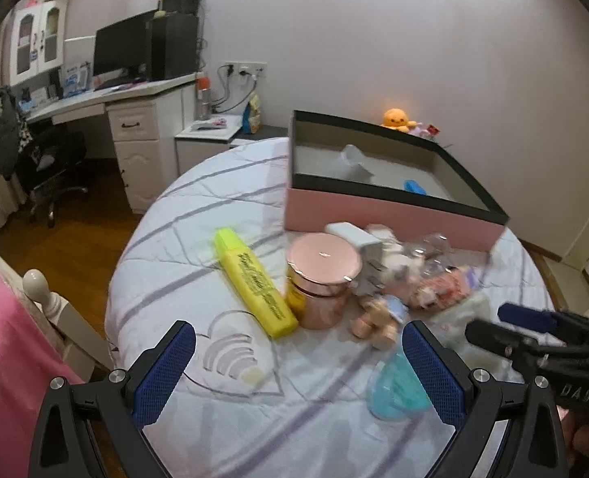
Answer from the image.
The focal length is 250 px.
### Find the distance between the surface at (x=210, y=78) and the camera. Tell me briefly.
1200 mm, roughly.

### Find the distance between the surface at (x=249, y=44) and the camera. Tell me briefly.
1068 mm, roughly.

### Find the distance between the surface at (x=393, y=141) and the camera. Tell me briefly.
401 mm, roughly.

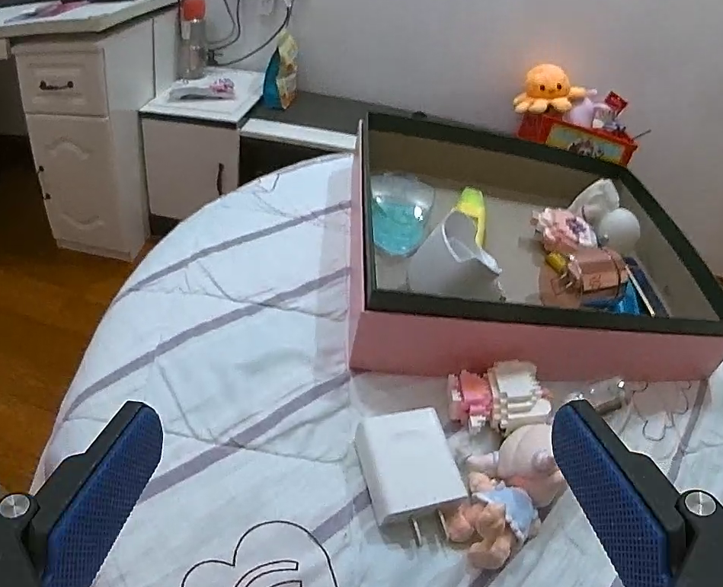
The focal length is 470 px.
### Find the distance between the surface at (x=317, y=223) and the camera. Tell me briefly.
353 mm, roughly.

### Find the distance between the surface at (x=427, y=14) and the camera. Tell me briefly.
1209 mm, roughly.

### Find the distance between the surface at (x=132, y=562) and the camera. Tell me briefly.
156 mm, roughly.

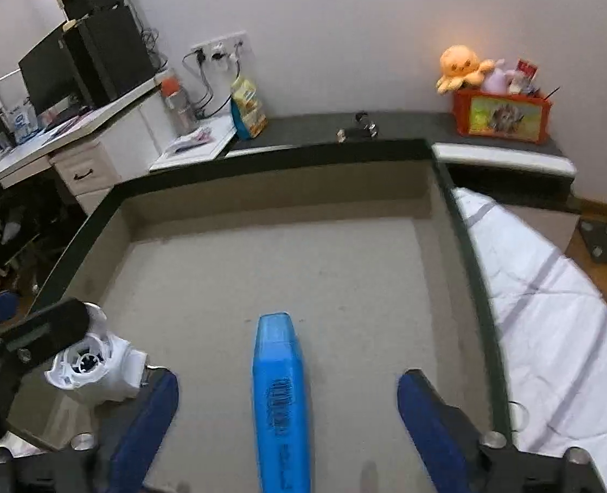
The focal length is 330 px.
### Find the distance between the surface at (x=234, y=284) and the camera. Tell me briefly.
231 mm, roughly.

### Find the distance between the surface at (x=63, y=167) and the camera. Tell me briefly.
995 mm, roughly.

### Find the distance between the surface at (x=438, y=140) and the camera. Tell me briefly.
963 mm, roughly.

